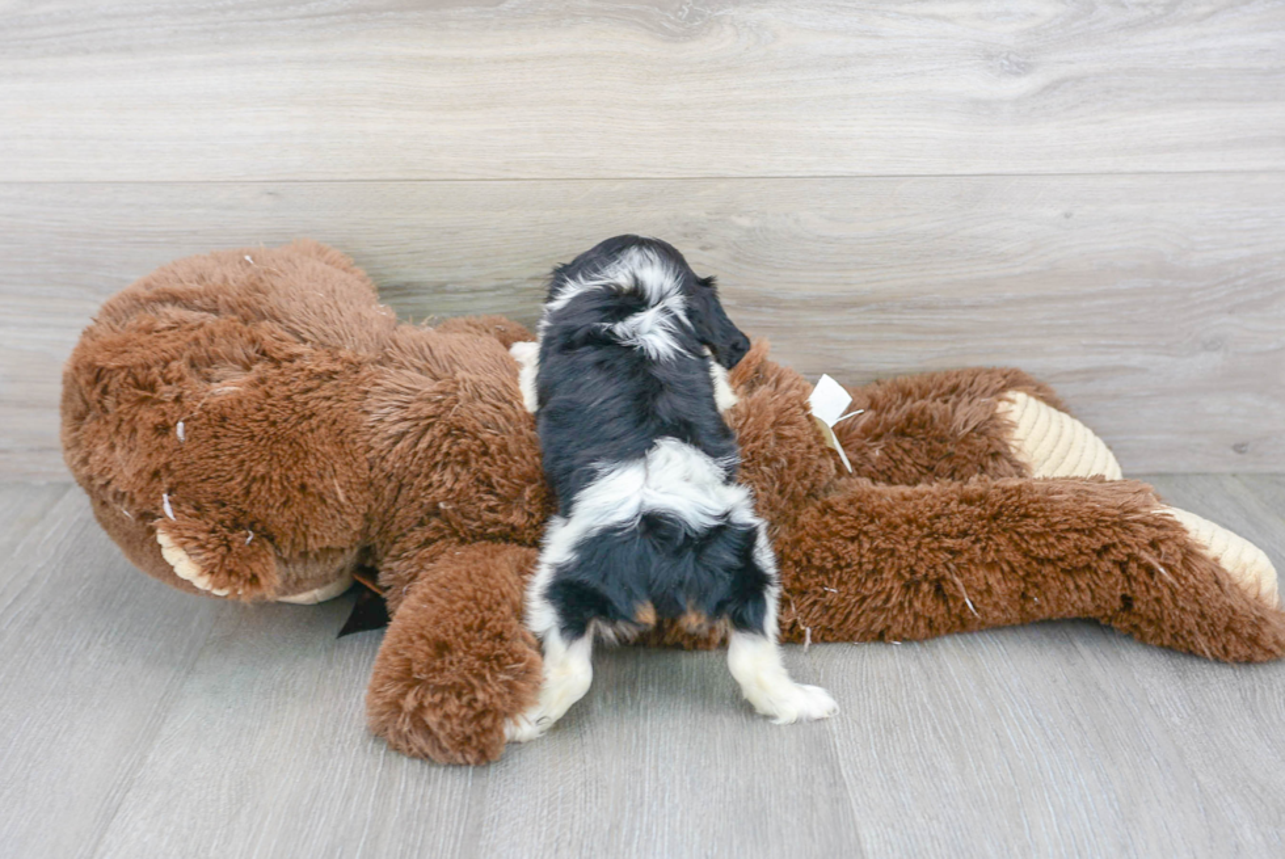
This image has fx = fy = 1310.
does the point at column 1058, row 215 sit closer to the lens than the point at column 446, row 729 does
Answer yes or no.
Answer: no
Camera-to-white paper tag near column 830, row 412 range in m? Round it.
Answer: ~0.82 m
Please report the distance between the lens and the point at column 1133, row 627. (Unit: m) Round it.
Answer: ~0.75 m
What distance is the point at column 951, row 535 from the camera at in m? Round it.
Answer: ~0.75 m
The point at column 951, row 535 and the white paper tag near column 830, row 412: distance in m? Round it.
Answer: ~0.11 m
